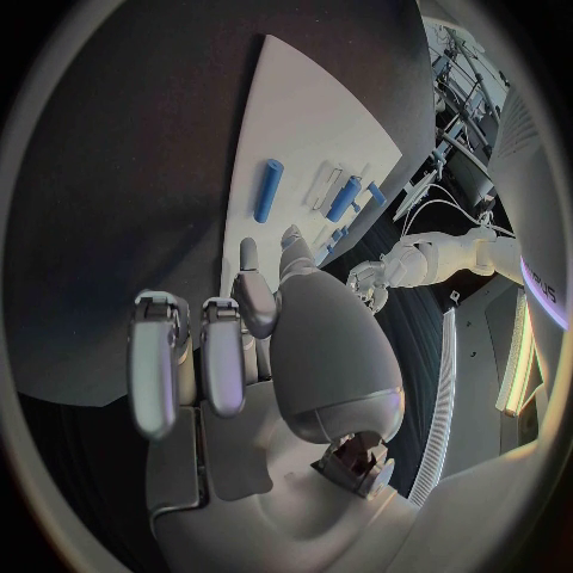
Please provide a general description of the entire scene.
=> The photo is a fisheye view dominated by a grey robotic hand with several segmented fingers. Beyond it, a pale board bearing several blue objects rests on a dark surface. A second, light-coloured robotic arm and some metal equipment with cables are visible to the right.
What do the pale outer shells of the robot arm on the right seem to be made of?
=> They seem to be made of plastic.
Give the range difference of the spot at x=316, y=251 relative to the spot at x=153, y=263. Use a full sentence.
=> The distance from the camera to the spot at x=316, y=251 exceeds that to the spot at x=153, y=263 by 295 millimeters.
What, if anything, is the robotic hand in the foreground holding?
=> Nothing visible.
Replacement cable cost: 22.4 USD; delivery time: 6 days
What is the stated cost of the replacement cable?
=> 22.4 USD
